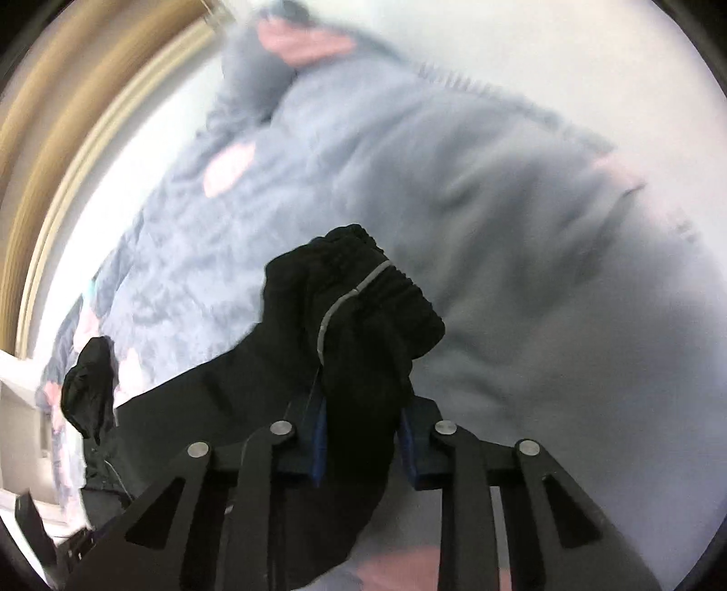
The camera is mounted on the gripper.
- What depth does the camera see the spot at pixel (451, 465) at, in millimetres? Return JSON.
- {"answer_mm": 66}
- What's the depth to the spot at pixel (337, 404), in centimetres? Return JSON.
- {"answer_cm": 10.3}
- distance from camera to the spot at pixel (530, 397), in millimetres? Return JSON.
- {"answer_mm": 123}
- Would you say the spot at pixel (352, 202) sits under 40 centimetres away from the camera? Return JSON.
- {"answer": true}
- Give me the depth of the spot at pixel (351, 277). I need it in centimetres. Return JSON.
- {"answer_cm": 12.3}
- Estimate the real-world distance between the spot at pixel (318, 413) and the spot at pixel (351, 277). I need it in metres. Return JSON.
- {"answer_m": 0.060}
